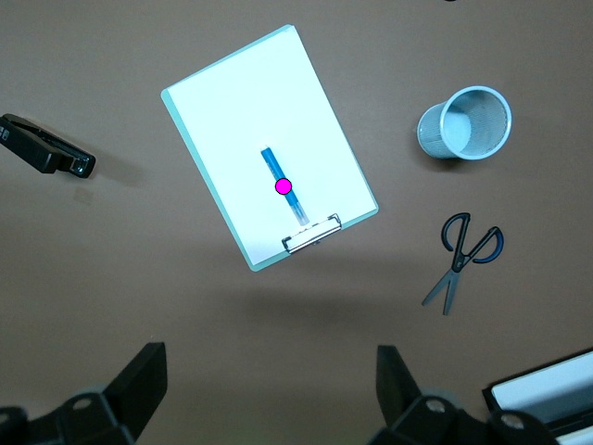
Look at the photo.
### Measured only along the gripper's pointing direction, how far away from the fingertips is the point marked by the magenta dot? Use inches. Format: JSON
{"value_in": 15.2}

